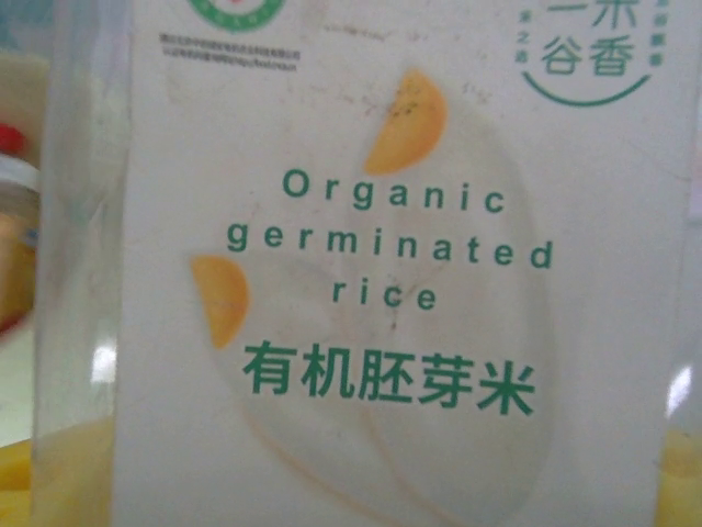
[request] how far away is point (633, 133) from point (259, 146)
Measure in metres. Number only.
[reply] 0.057
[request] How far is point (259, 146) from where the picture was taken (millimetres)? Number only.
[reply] 65
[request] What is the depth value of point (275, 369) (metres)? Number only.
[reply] 0.063
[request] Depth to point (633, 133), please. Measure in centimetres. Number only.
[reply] 6.6
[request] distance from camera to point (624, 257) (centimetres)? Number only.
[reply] 6.5
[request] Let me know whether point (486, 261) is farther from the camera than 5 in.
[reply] no
